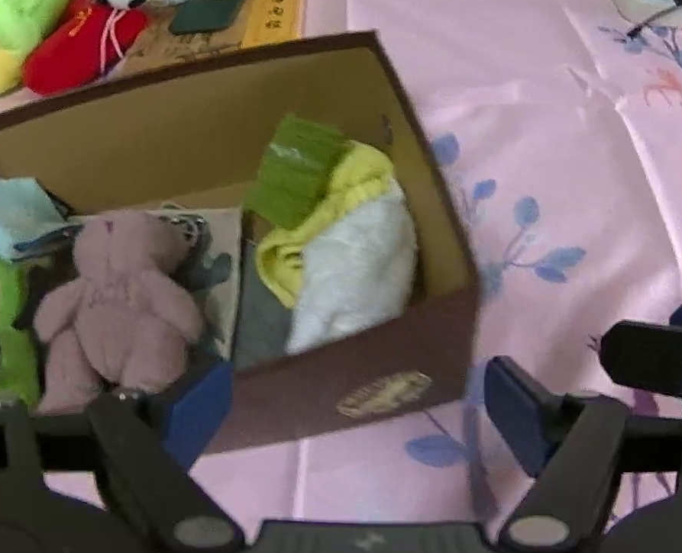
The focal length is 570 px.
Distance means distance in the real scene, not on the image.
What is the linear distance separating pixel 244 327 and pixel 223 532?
274 mm

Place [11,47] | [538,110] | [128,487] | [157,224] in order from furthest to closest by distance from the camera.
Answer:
[11,47] → [538,110] → [157,224] → [128,487]

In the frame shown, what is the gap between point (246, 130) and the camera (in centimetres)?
37.3

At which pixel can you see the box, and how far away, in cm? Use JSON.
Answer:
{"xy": [357, 393], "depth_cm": 24.9}

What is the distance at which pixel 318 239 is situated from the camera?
319mm

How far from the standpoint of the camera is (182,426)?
10.9 cm

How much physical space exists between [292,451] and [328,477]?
2.5cm

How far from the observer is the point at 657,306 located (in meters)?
0.319

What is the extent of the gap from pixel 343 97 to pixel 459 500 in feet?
0.844

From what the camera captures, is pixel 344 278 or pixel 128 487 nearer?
pixel 128 487

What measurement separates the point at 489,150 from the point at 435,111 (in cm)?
6.0

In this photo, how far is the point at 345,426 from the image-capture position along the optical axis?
28.9 cm

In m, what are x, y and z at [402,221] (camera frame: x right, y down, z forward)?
(0.033, -0.029, 0.303)

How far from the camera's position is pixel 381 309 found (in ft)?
0.918

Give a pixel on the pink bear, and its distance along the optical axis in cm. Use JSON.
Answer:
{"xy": [120, 301], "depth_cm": 29.8}

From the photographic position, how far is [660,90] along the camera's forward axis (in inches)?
17.22

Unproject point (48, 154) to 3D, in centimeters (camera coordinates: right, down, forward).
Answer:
(-20.4, -8.0, 35.0)

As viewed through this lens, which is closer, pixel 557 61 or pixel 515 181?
pixel 515 181

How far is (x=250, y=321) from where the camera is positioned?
1.102ft
